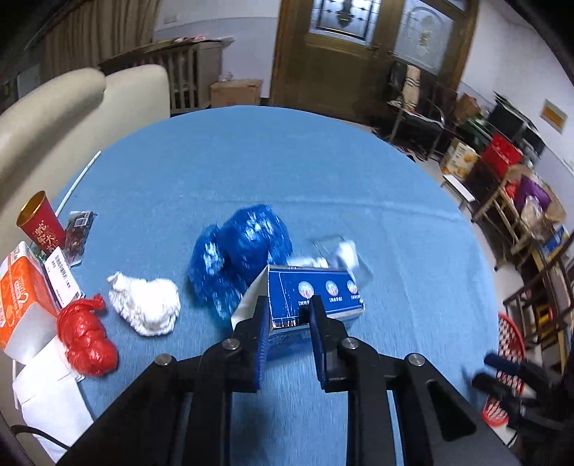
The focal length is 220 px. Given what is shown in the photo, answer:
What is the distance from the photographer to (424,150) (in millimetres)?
2034

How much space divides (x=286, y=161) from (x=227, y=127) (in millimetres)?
193

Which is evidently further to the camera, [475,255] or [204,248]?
[475,255]

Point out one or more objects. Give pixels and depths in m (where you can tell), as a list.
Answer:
- white crumpled tissue (147, 303): 0.155 m
- dark wrapper (79, 233)
- red bag (86, 339)
- red paper cup (40, 222)
- blue carton (328, 281): 0.140 m
- crumpled blue bag (240, 251): 0.176 m

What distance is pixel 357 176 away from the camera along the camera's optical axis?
36.3 centimetres

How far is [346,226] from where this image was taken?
11.15 inches

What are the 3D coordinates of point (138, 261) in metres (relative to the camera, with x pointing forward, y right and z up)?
(0.214, -0.172, -0.017)

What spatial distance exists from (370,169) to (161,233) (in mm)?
373

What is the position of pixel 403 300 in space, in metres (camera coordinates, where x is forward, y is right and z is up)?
(0.225, 0.136, -0.063)

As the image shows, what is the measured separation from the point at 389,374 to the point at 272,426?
138mm

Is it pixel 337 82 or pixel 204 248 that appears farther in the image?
pixel 337 82

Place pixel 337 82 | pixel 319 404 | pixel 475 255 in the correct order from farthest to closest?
pixel 337 82
pixel 475 255
pixel 319 404

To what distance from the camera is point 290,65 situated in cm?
176.8

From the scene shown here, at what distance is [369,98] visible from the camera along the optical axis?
6.566 ft

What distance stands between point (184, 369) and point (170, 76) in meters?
2.111

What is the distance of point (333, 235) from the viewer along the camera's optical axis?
0.888 ft

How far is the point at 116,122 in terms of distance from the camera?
398 millimetres

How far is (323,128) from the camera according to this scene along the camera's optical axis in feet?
1.585
